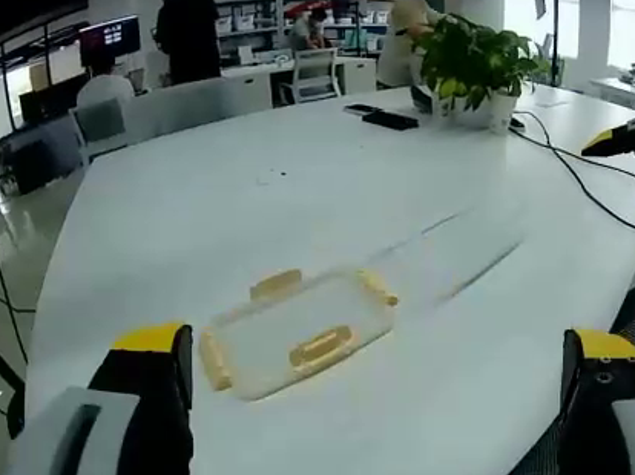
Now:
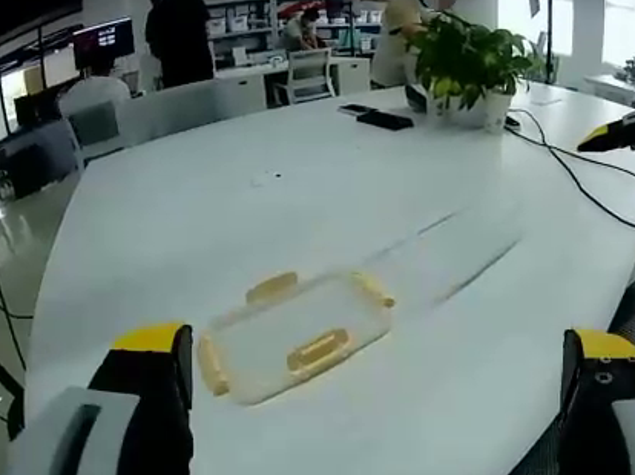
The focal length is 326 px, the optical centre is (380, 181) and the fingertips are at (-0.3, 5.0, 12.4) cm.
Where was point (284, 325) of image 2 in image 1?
[287, 321]
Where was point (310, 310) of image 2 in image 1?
[314, 307]
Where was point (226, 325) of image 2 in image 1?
[228, 322]
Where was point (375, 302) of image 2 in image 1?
[378, 300]
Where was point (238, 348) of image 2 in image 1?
[241, 344]
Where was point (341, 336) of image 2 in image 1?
[344, 333]
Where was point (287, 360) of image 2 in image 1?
[290, 356]
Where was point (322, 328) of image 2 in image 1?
[326, 325]
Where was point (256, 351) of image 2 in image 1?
[259, 347]
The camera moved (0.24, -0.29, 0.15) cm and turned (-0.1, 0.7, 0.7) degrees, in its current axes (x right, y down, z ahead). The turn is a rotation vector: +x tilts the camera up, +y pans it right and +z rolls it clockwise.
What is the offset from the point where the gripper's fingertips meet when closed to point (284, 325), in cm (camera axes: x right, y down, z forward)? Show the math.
Match in image 1: (287, 321)
Lens distortion: too large to triangulate
Depth ≈ 29.4 cm
Right of the camera ≈ -9.6 cm
Down from the camera ≈ 14.5 cm
Offset = (right, down, depth) - fingertips = (-9.6, 14.5, 29.4) - (-0.3, 5.0, 12.4) = (-9.3, 9.5, 17.0) cm
Would the fingertips close on that exact spot? no
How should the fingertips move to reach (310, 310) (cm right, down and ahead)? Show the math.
Match in image 1: (314, 307)
Lens distortion: small
With the camera's turn undone = (314, 307) rotated by (0.1, -0.7, -0.7) degrees = (311, 307)
Shift in y = 307 - 310 = -3 px, too small to triangulate
Depth ≈ 31.5 cm
Right of the camera ≈ -7.3 cm
Down from the camera ≈ 13.4 cm
Offset = (right, down, depth) - fingertips = (-7.3, 13.4, 31.5) - (-0.3, 5.0, 12.4) = (-7.0, 8.4, 19.1) cm
Would the fingertips close on that exact spot? no
